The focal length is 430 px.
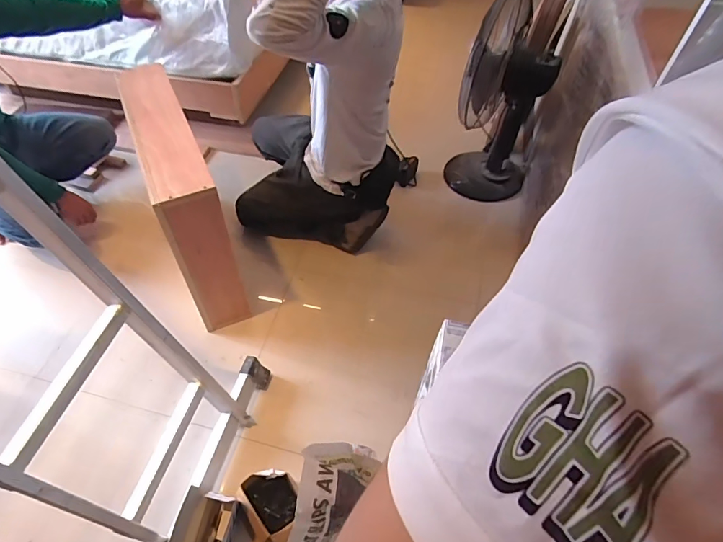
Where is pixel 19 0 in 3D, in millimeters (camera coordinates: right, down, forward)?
(-1086, -850, 1341)

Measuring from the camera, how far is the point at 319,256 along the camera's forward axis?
1550mm

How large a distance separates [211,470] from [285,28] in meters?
0.955

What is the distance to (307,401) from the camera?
1.148m

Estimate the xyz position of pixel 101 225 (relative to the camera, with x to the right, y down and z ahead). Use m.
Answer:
(-0.960, -0.165, 1.515)

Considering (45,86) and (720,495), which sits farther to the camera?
(45,86)

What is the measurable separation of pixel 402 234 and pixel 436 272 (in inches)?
8.06

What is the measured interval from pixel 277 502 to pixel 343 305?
25.17 inches

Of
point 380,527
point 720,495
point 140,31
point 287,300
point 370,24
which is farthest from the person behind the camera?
point 140,31

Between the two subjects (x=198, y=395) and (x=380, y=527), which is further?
(x=198, y=395)

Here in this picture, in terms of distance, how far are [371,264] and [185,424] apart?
828mm

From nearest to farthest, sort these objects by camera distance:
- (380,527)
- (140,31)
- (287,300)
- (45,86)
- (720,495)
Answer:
(720,495) → (380,527) → (287,300) → (140,31) → (45,86)

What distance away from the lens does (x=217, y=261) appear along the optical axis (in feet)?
3.644

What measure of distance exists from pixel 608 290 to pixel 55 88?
2351 mm

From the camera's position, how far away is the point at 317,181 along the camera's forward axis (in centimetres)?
131.8

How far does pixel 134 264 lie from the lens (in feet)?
4.635

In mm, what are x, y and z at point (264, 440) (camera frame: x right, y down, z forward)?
(-253, 439, 1056)

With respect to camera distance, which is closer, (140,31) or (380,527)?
(380,527)

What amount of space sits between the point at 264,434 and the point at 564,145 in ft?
3.781

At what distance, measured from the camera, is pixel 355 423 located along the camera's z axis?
1114 millimetres

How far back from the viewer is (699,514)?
0.286 feet

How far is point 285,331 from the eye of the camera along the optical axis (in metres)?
1.314

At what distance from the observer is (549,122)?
1568 millimetres
